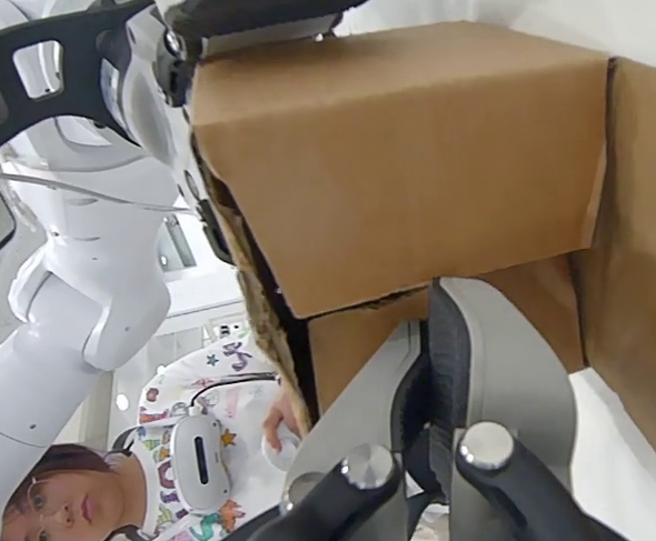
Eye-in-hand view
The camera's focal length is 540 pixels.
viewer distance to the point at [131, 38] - 0.201 meters.
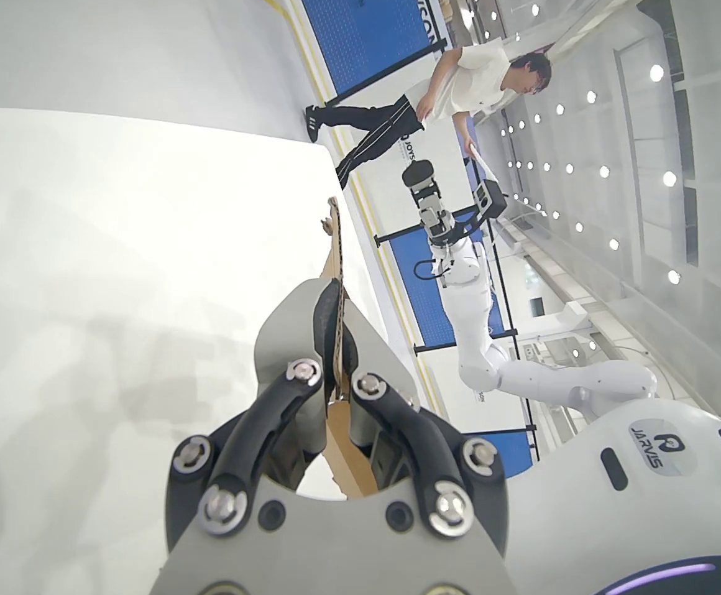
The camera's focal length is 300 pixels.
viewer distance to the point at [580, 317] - 5.047 meters.
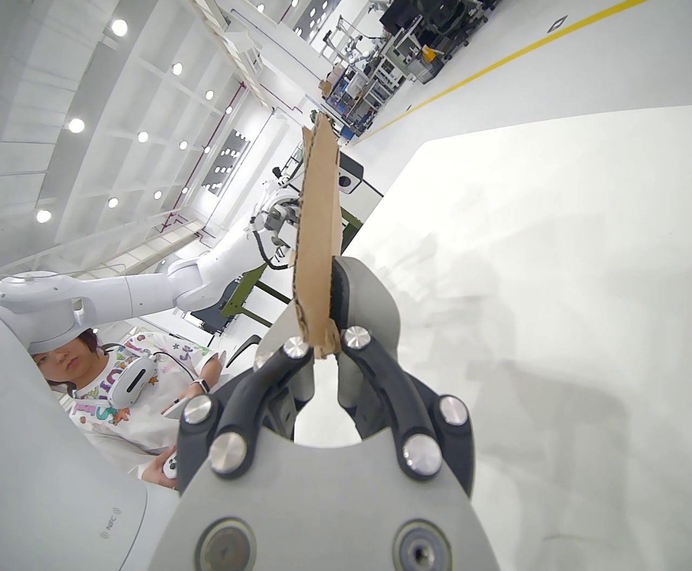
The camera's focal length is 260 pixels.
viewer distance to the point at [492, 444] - 0.184 meters.
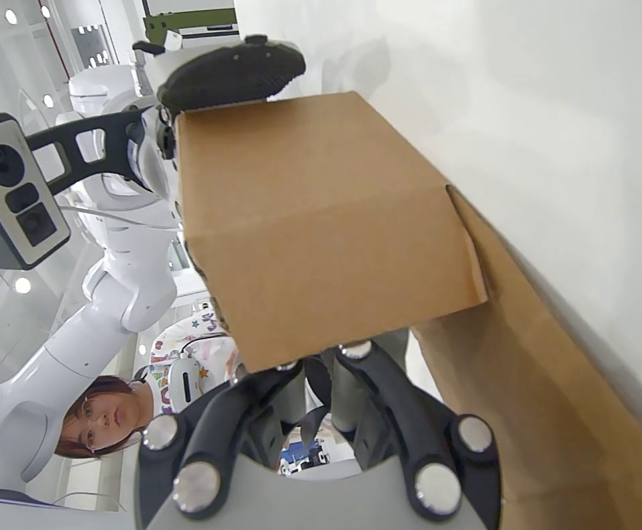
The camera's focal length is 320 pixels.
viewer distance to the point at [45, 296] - 4.363 meters.
